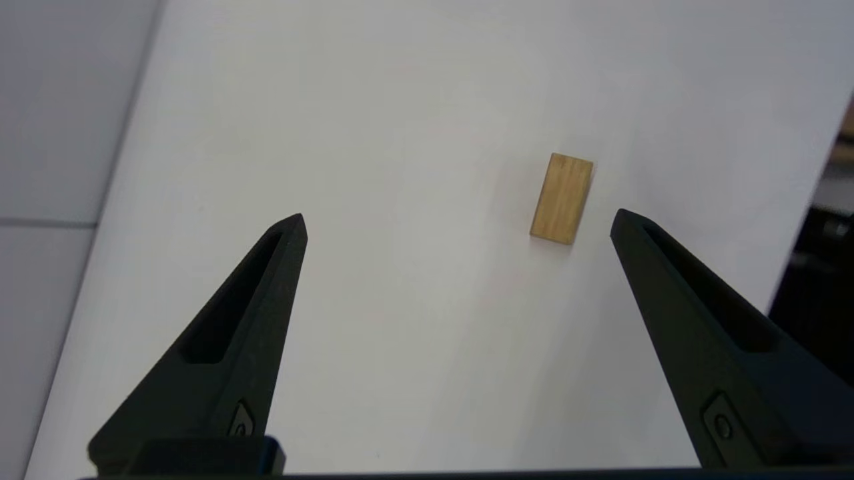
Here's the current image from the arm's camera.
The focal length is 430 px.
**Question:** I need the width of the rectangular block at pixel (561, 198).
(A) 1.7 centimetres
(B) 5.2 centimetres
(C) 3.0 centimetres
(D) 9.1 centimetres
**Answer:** (C)

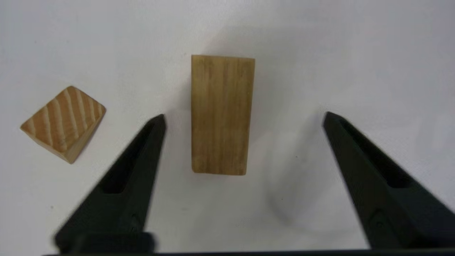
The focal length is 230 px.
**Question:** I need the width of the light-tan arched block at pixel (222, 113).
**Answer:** 2.9 centimetres.

